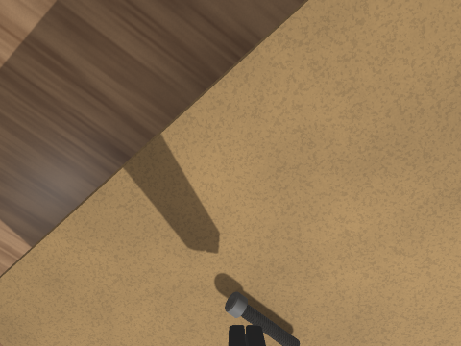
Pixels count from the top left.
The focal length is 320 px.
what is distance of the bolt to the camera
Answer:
about 0.137 m
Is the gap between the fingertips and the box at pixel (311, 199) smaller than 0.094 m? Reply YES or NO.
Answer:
YES
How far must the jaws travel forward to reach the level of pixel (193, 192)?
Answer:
about 0.022 m
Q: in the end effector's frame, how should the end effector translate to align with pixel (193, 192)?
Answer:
0.019 m left / 0.047 m up
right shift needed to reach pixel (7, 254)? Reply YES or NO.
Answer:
NO
